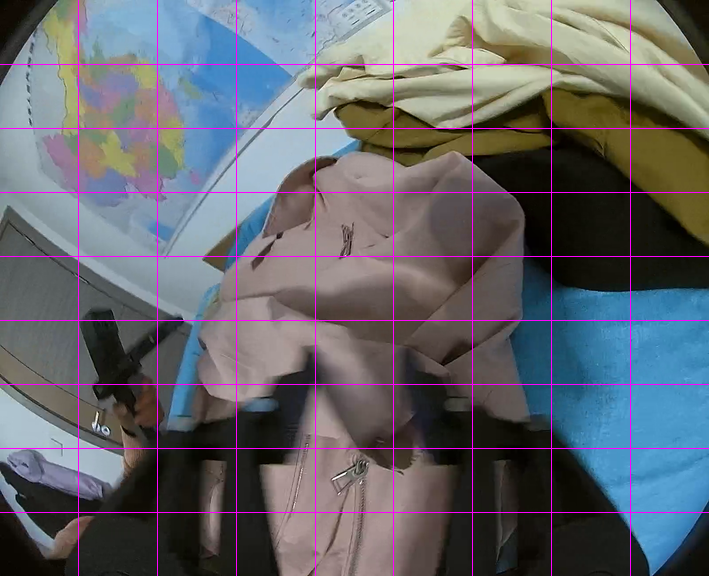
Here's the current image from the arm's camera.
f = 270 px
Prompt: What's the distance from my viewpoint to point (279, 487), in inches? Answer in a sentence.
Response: The photo places point (279, 487) at a depth of 6.8 inches.

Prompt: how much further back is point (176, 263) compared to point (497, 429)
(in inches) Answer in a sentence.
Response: In this image, point (176, 263) is behind point (497, 429) by roughly 27.8 inches.

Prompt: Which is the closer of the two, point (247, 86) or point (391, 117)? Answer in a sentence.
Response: Comparing point (247, 86) and point (391, 117), the smaller distance from the camera belongs to point (391, 117).

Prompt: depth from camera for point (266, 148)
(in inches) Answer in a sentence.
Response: From the viewpoint of this photo, point (266, 148) is 13.8 inches away.

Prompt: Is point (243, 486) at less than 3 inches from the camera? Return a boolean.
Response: True

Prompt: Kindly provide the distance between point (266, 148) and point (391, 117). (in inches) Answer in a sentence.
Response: Point (266, 148) and point (391, 117) are 10.2 inches apart.

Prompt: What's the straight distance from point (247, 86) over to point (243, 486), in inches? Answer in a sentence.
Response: A straight line from point (247, 86) to point (243, 486) would be 15.1 inches long.

